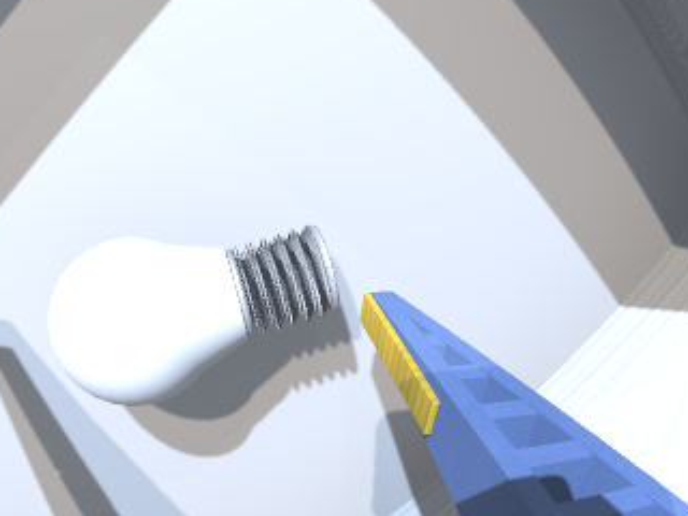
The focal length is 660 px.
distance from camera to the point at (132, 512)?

Approximately 0.155 m

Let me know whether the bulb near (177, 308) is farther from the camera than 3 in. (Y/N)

Y

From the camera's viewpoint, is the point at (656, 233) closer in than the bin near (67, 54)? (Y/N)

N

